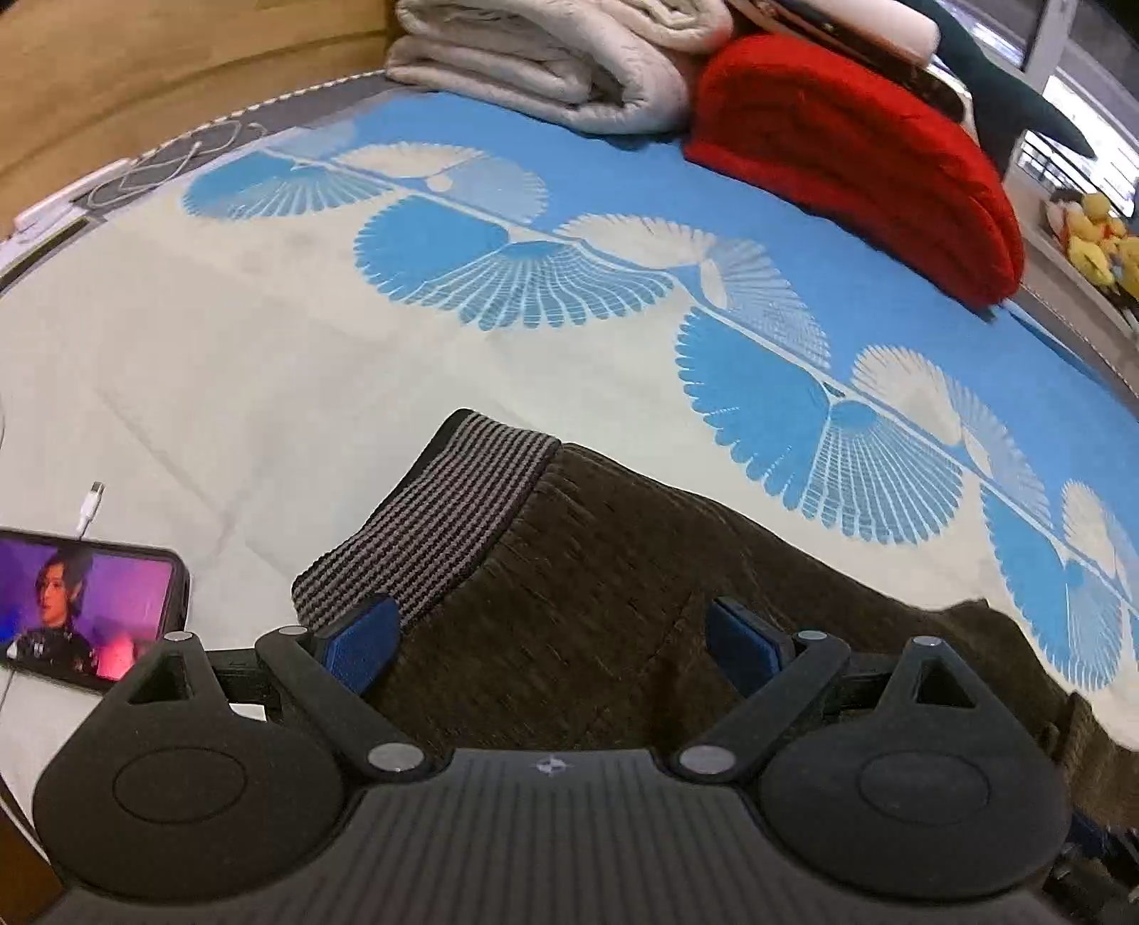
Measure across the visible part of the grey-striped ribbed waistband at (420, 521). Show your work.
True size ≈ 3.9 cm
Opposite edges: (390, 493), (474, 572)
Size in pixels = sqrt((474 - 390)^2 + (572 - 493)^2) = 115 px
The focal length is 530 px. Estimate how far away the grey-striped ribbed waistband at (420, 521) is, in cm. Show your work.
Depth = focal length * true size / size in pixels = 530 * 3.9 / 115 = 18.0 cm
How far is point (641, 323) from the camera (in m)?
0.370
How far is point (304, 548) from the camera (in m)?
0.225
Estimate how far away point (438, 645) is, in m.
0.157
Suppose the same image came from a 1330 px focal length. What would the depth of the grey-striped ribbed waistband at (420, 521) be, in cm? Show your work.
Depth = focal length * true size / size in pixels = 1330 * 3.9 / 115 = 45.1 cm
